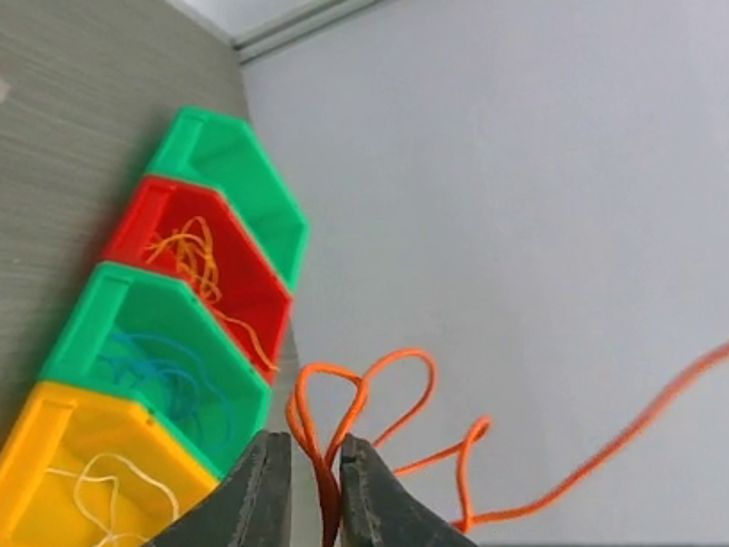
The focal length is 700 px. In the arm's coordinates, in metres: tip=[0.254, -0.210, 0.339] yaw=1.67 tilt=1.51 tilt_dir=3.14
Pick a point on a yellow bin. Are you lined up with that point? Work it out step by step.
Yellow bin: at (90, 478)
Going straight down, the gripper lands: left of the picture
Gap right in the picture: about 0.211 m
Gap up in the picture: about 0.139 m
Picture right, in the arm's axes = (cos(yaw), sin(yaw)) = (cos(1.67), sin(1.67)) = (-0.099, 0.995)
Picture up, in the arm's axes = (-sin(yaw), cos(yaw)) = (-0.995, -0.099)
Move = gap right * picture right + gap up * picture up = 0.211 * (-0.099, 0.995) + 0.139 * (-0.995, -0.099) = (-0.159, 0.196) m
Target = tip + move = (0.254, -0.210) + (-0.159, 0.196) = (0.095, -0.014) m
Length of the move = sqrt((-0.159)^2 + 0.196^2) = 0.252 m
Lined up (within 0.02 m)? 0.252 >= 0.02, so no
